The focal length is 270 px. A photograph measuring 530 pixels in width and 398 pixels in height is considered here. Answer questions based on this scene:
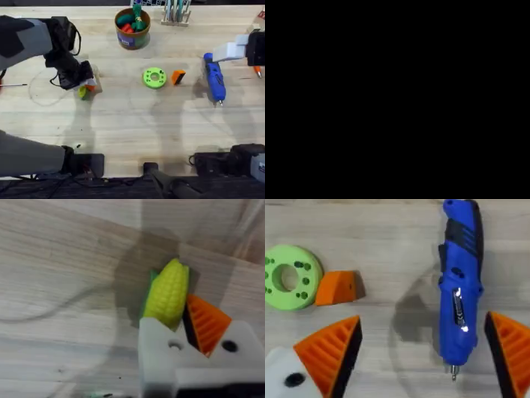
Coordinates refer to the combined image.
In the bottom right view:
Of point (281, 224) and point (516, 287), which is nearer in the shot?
point (516, 287)

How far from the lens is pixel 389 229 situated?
37.3 centimetres

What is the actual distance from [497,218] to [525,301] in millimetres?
114

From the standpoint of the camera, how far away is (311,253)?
385mm

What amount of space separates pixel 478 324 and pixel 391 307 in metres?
0.120

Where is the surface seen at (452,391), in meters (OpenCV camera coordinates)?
(0.076, 0.128, 0.371)

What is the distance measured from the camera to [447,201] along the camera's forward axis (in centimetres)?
33.0

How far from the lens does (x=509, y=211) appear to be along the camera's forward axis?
0.348 m

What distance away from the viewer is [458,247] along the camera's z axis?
0.324m

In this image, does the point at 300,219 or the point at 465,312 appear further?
the point at 300,219

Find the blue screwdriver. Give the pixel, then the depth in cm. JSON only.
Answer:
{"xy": [458, 288], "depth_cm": 32.2}

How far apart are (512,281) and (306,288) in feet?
0.893

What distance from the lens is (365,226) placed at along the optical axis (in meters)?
0.377

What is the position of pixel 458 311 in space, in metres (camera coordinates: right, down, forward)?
(0.072, 0.016, 0.321)

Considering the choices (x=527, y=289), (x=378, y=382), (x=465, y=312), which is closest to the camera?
(x=465, y=312)

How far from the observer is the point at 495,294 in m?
0.356

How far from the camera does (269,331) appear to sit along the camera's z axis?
1.332ft

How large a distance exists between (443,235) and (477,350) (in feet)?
0.527
